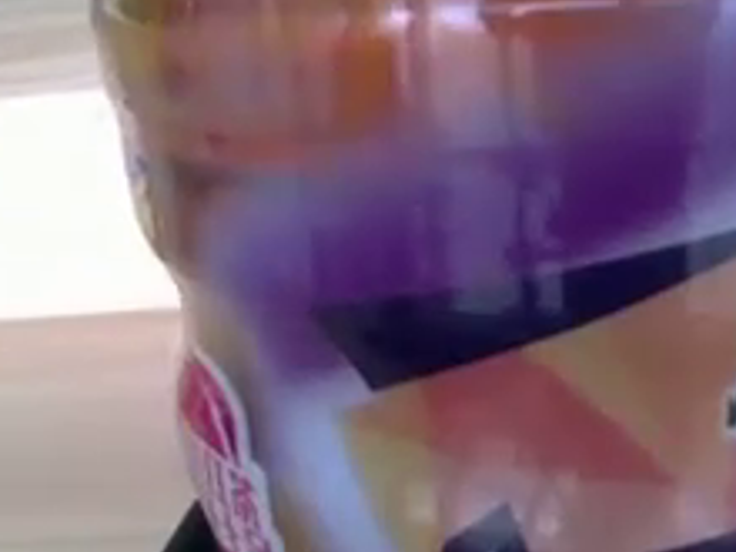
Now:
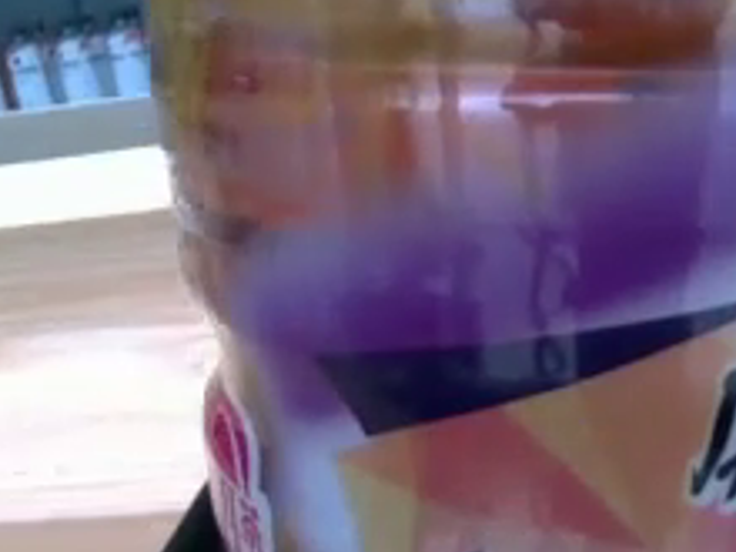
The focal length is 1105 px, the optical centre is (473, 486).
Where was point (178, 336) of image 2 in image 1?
hidden
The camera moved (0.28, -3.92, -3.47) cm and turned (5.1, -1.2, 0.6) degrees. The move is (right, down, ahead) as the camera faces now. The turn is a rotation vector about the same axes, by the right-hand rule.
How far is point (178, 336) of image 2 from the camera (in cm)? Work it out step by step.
In image 1: hidden, so can't triangulate
Depth by eye ≈ 43.3 cm
